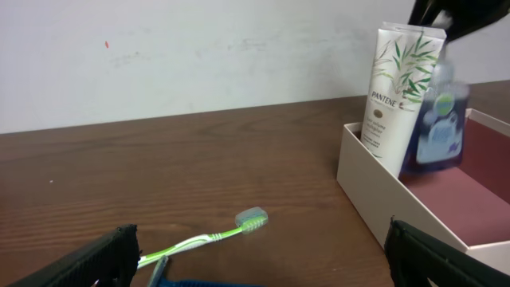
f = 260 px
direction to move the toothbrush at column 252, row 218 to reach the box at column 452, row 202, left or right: right
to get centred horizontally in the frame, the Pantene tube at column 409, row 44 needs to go left.
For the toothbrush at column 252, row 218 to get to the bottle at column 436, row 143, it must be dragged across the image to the right.
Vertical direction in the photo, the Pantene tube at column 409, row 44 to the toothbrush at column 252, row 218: down.
